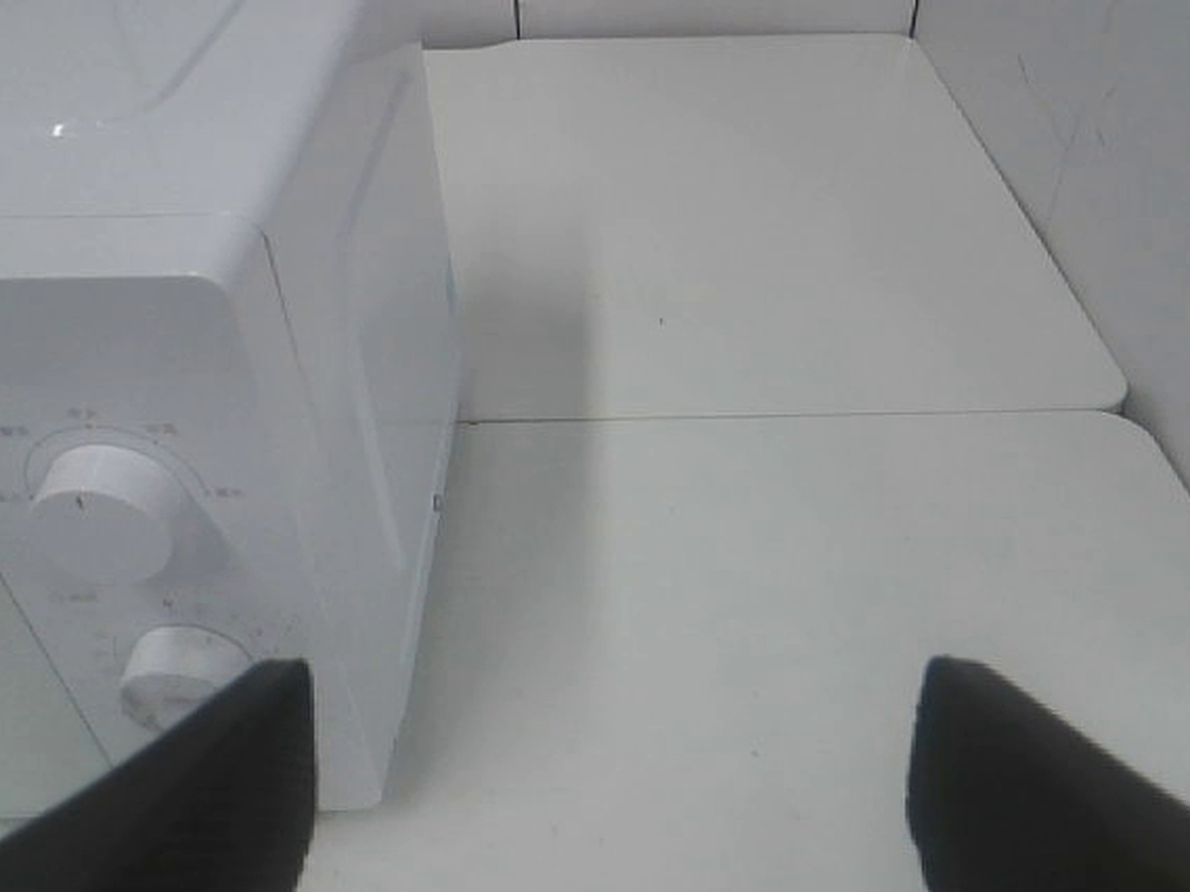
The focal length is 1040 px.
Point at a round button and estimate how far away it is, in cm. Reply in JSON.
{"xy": [109, 507], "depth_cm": 27.4}
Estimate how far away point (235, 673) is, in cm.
33.0
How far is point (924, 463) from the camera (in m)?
0.569
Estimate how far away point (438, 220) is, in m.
0.562
